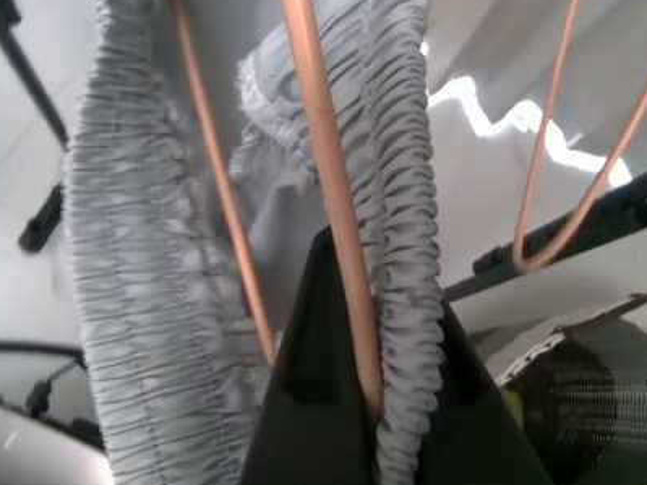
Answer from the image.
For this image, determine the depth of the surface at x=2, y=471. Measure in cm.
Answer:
Its depth is about 70.8 cm.
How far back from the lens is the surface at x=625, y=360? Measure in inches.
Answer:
Around 39.2 in.
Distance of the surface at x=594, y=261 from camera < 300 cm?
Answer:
Yes.
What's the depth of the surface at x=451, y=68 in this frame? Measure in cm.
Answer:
Looks like 121.9 cm.
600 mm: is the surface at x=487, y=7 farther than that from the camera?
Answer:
Yes.
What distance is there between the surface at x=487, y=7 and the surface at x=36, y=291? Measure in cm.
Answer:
It comes to 106.2 cm.
